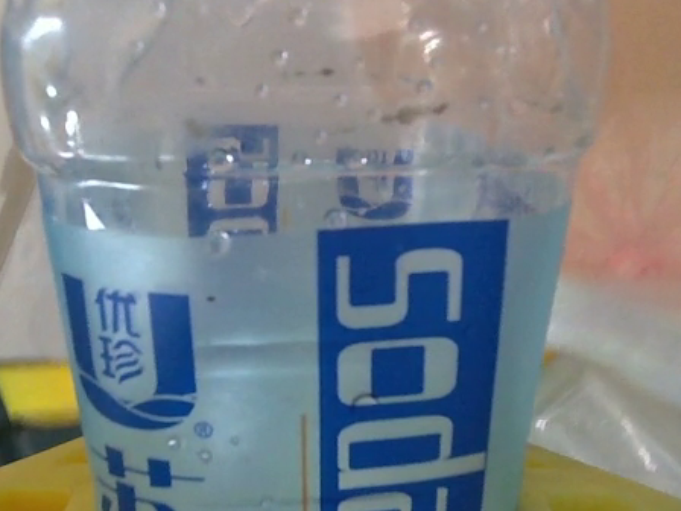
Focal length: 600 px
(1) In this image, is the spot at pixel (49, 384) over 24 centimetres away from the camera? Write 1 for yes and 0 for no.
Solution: 1
